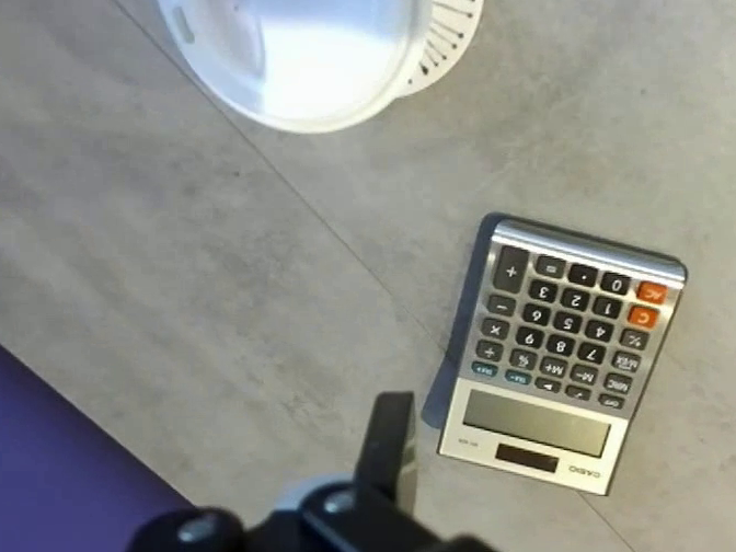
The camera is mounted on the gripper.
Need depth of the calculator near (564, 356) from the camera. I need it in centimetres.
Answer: 41.0
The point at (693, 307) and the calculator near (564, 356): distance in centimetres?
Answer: 7.2
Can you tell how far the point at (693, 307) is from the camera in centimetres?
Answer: 39.7
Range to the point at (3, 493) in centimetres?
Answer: 46.5
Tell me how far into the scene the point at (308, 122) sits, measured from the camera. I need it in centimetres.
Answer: 39.1
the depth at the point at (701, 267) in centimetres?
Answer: 38.7
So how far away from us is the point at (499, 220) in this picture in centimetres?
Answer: 40.2
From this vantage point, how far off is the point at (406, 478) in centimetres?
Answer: 13.1
